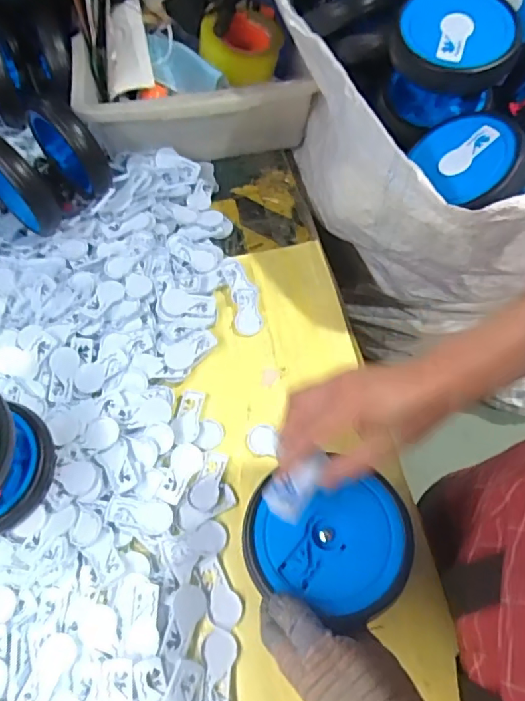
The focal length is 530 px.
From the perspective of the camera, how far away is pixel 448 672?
47.5cm

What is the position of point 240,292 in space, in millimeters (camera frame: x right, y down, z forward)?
(-28, -74, 679)

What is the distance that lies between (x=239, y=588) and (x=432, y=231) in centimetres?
40.7

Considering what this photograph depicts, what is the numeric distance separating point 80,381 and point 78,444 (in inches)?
3.24

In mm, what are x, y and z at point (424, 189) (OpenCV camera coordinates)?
(156, -154, 512)

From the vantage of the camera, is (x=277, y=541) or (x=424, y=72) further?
(x=424, y=72)

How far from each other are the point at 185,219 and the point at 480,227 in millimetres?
392

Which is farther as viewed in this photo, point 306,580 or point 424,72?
point 424,72

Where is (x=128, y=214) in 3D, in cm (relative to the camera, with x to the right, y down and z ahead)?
(-18.1, -18.4, 72.2)

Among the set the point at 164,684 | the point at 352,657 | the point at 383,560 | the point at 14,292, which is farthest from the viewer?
the point at 14,292

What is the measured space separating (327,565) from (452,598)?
0.105 m

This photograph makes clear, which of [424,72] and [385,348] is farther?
[385,348]

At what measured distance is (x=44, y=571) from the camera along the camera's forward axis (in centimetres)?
51.1

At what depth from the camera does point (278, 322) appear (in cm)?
66.3

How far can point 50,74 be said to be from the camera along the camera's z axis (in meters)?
0.792

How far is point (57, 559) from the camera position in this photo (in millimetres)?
517

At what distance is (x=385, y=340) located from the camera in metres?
1.041

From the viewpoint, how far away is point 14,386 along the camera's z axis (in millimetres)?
601

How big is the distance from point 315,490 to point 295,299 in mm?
322

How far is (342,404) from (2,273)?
1.650 feet

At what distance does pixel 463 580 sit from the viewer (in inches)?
16.09

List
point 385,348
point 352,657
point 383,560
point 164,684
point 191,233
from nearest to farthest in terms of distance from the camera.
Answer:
point 352,657, point 383,560, point 164,684, point 191,233, point 385,348

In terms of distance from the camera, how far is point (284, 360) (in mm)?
634
